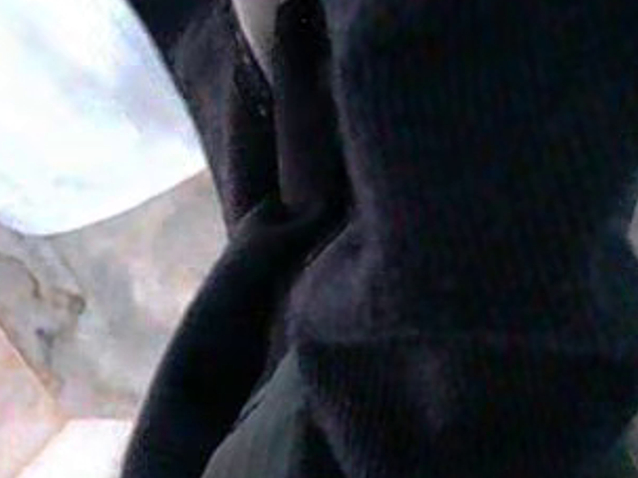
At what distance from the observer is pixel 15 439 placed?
86.9 centimetres

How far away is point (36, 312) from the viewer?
920 millimetres

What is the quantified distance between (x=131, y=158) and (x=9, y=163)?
11.9 cm

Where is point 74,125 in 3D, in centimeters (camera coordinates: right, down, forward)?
(-23.3, -10.8, 82.0)

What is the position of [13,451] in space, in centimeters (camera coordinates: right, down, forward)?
(-30.6, 21.4, 86.4)

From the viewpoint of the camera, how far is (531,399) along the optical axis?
0.190 ft

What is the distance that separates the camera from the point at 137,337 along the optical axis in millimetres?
871

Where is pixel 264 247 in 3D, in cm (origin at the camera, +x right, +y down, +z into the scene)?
(-0.8, 0.1, 11.7)

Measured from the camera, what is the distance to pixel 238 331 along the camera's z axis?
0.371 feet

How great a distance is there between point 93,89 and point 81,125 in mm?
44

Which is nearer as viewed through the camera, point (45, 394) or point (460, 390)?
point (460, 390)

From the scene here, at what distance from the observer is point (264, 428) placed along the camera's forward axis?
0.069 m

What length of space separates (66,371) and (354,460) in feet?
2.851

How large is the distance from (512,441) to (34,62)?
75.8cm

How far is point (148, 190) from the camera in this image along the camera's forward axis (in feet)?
3.063

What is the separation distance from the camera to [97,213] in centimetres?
93.4

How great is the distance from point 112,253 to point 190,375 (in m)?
0.830

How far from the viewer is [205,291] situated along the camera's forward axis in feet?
0.396
